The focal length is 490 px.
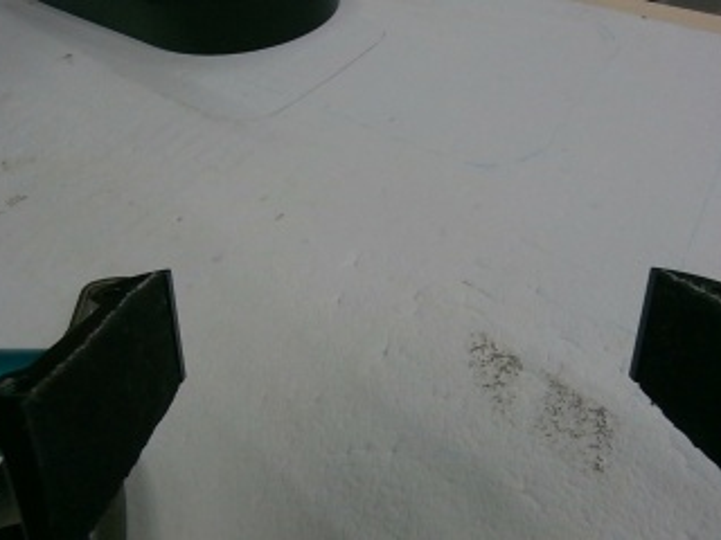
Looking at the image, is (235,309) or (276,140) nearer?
(235,309)

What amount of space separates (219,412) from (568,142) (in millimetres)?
201

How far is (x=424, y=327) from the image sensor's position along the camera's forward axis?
0.174 metres

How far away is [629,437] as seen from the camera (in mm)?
146

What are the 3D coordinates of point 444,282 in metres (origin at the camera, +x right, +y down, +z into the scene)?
(0.032, 0.005, 0.186)

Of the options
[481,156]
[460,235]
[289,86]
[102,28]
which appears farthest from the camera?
[102,28]

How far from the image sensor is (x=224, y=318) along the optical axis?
0.586 feet

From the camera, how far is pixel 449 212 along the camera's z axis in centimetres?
21.1

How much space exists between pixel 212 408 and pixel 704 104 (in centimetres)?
28.1

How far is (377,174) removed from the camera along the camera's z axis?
22.9 centimetres

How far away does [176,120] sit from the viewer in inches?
10.38

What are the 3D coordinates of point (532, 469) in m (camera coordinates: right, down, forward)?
(0.050, 0.058, 0.141)

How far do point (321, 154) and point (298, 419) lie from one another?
5.33 inches

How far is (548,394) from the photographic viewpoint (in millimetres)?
156

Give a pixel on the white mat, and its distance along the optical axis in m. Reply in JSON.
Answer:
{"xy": [350, 169], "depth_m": 0.231}

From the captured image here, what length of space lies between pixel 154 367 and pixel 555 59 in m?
0.294

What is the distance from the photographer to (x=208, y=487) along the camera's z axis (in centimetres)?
14.1

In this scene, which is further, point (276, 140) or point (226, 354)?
point (276, 140)
